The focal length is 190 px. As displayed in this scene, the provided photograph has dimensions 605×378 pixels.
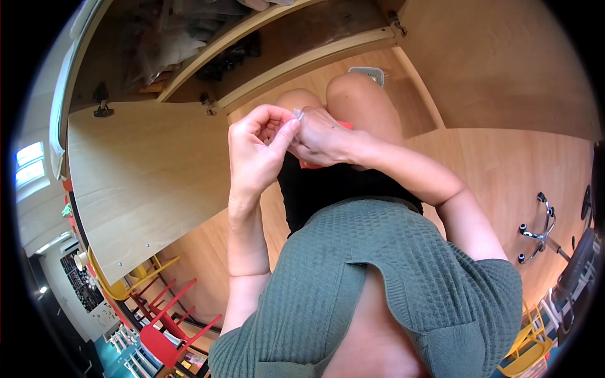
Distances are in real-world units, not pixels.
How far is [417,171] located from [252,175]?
230mm

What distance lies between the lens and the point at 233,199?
0.228 m

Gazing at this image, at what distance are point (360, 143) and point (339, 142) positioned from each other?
1.16 inches

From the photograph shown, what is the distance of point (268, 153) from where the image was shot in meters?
0.208

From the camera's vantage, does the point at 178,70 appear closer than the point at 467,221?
No

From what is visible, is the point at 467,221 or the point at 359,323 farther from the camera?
the point at 467,221

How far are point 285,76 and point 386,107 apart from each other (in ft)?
1.648

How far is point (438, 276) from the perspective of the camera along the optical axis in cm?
15.6

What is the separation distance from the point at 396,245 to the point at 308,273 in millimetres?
111

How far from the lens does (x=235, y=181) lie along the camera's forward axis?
0.711ft

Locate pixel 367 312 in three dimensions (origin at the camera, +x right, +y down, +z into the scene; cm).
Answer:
(5.4, 12.3, 15.6)

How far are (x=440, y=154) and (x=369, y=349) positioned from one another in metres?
0.756

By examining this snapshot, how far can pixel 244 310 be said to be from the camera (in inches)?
9.34

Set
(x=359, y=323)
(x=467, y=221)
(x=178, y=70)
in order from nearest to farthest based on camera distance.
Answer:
(x=359, y=323), (x=467, y=221), (x=178, y=70)

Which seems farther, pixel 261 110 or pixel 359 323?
pixel 261 110

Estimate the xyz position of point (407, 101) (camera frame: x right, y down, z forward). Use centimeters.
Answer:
(37.2, -33.8, 63.8)

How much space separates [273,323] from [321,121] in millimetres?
267

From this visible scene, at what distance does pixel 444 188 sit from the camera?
0.253 meters

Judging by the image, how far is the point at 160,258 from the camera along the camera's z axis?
1.156m

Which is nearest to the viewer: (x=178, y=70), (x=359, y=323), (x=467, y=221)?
(x=359, y=323)

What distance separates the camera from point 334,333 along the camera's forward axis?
137 millimetres

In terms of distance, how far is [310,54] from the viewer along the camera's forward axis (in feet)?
1.994

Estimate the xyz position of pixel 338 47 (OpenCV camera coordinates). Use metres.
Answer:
(0.099, -0.534, 0.589)
